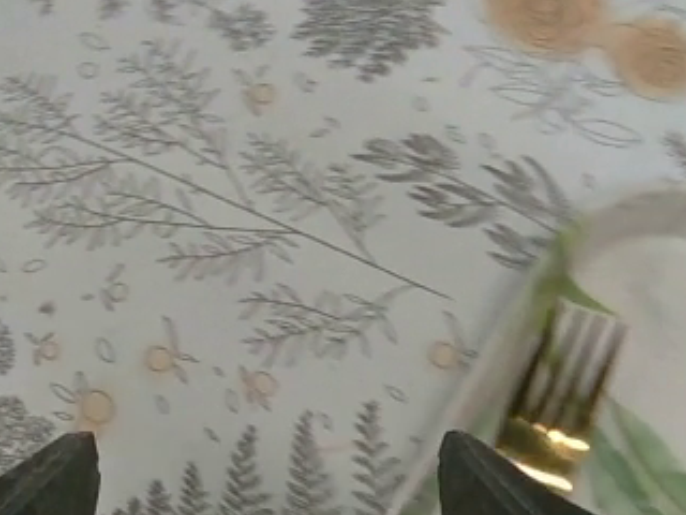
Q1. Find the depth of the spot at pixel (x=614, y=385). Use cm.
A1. 25.2 cm

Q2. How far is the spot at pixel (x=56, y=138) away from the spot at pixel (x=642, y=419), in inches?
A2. 8.2 in

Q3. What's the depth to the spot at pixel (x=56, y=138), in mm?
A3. 286 mm

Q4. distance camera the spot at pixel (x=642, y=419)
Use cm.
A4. 24.8 cm

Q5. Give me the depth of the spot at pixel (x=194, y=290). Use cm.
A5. 26.7 cm

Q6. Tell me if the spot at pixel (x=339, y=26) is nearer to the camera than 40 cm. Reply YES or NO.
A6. YES

